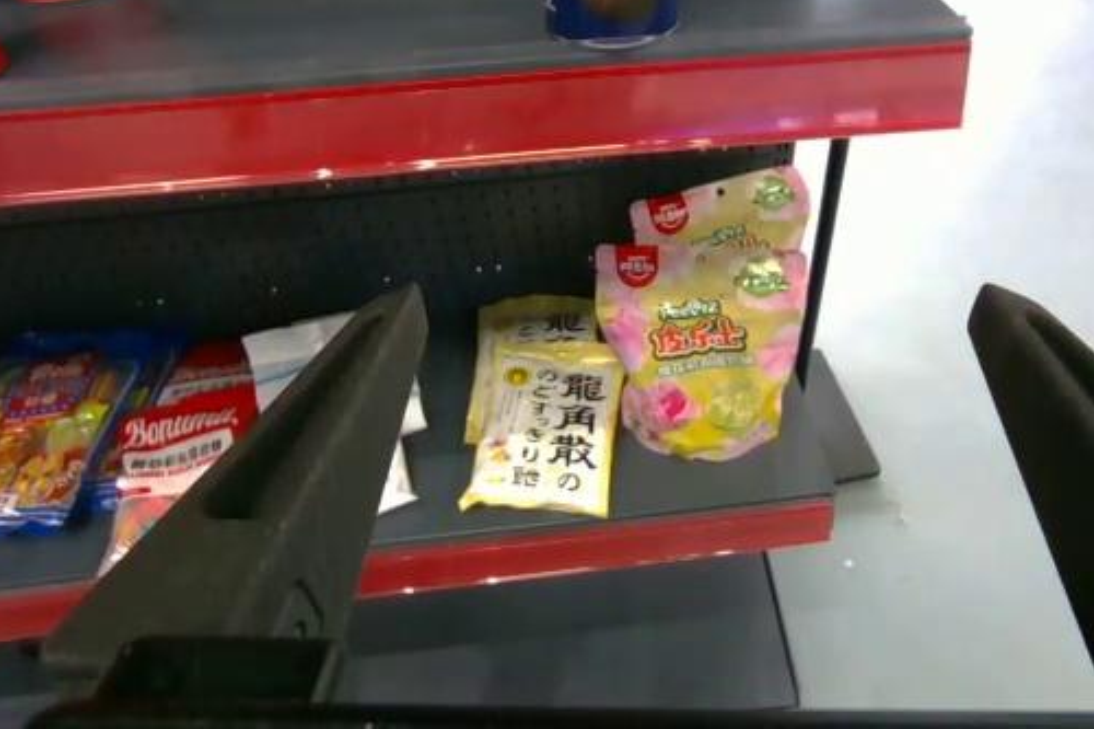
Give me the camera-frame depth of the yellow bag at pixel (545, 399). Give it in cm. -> Somewhere near 70 cm.
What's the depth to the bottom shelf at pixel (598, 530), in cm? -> It's roughly 64 cm from the lens.
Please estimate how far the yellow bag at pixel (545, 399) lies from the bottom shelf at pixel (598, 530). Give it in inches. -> It comes to 5 in.
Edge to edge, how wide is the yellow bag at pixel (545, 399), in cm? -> Approximately 12 cm.
